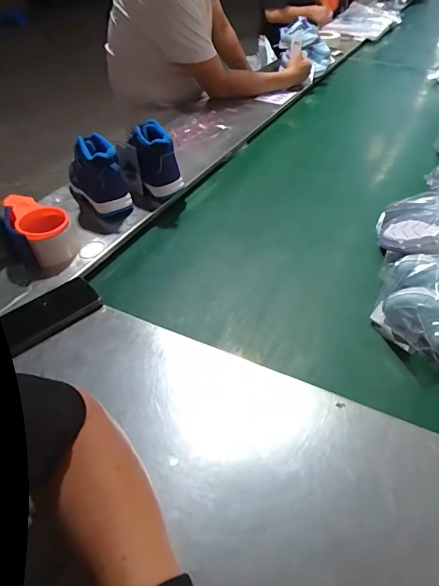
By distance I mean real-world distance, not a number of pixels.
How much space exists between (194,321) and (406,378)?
1.082 ft

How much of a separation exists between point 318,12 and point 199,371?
7.116 ft

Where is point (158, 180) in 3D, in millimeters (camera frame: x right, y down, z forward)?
(-123, -236, 838)

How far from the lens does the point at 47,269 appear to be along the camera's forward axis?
0.729 m

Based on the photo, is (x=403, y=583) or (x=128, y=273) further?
(x=128, y=273)

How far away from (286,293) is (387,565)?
402 mm

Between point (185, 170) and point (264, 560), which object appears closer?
point (264, 560)

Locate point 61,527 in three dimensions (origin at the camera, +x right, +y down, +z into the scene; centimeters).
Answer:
(-13.1, 19.9, 38.7)

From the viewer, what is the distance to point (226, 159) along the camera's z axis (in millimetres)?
1020

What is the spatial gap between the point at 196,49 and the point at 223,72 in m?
0.100

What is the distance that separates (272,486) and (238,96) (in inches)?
47.55

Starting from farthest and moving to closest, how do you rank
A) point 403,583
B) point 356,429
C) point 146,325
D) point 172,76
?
point 172,76
point 146,325
point 356,429
point 403,583

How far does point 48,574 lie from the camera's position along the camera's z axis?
1.636 feet

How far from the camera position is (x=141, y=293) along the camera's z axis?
709mm

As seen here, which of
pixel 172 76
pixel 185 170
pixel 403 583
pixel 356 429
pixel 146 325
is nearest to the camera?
pixel 403 583

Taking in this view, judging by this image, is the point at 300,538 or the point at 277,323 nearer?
the point at 300,538

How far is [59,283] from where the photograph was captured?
707 mm

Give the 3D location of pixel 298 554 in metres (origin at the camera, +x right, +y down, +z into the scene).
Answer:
(0.078, 0.248, 0.397)

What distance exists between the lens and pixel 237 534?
41.6 centimetres

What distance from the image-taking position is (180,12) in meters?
1.085

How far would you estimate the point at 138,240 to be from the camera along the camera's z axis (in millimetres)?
805

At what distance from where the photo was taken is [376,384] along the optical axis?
0.544m

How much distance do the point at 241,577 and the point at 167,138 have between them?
2.316 feet
